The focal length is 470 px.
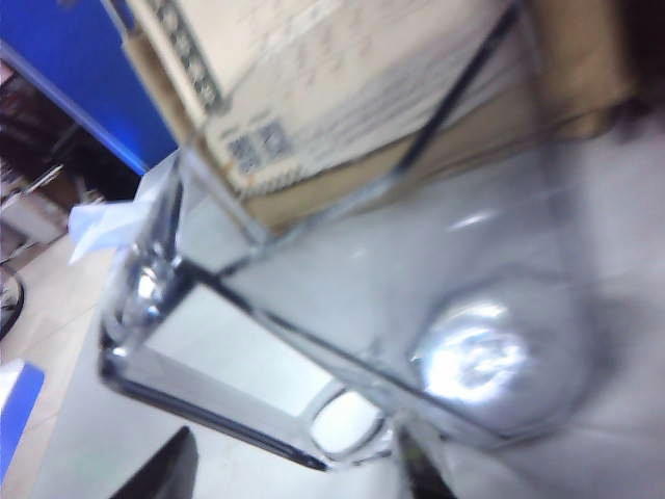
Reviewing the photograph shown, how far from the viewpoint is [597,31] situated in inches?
6.00

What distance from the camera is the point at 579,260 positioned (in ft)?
0.50

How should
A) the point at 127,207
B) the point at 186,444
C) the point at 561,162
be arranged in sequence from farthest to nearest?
the point at 127,207 > the point at 561,162 > the point at 186,444

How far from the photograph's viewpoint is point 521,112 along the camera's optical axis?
18.1cm

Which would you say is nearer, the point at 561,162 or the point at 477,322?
the point at 477,322

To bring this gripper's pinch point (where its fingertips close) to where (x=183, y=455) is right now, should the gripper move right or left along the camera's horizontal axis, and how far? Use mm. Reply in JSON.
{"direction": "left", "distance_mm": 19}

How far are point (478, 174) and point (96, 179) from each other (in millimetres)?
1044

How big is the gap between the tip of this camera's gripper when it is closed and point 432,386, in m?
0.07

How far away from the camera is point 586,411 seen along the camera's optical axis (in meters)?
0.13

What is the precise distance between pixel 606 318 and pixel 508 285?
0.03 metres

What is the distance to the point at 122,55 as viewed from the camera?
1.409 ft

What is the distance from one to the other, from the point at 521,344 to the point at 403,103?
10.2 cm

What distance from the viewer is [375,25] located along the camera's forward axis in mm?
179

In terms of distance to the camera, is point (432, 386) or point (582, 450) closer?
point (582, 450)

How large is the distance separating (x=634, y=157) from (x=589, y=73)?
0.108 ft

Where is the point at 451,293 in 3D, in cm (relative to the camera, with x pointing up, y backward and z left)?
(-1.7, -17.5, -4.2)

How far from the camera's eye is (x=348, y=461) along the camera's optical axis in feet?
0.52

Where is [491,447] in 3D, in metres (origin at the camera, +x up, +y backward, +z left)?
(-0.057, -0.136, -0.044)

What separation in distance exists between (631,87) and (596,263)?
63 mm

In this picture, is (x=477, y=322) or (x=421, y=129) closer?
(x=477, y=322)

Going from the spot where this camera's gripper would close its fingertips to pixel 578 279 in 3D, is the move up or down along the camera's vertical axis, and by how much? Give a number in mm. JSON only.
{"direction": "up", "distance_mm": 27}

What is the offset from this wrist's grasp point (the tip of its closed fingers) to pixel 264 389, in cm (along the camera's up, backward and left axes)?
(-2.4, -10.8, 2.3)

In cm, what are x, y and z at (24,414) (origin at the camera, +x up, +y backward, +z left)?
(-13.5, -38.4, 25.5)

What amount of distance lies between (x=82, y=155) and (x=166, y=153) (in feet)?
2.05

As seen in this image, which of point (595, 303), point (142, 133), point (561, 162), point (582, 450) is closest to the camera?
point (582, 450)

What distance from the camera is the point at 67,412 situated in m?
0.29

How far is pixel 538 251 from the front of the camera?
0.540 feet
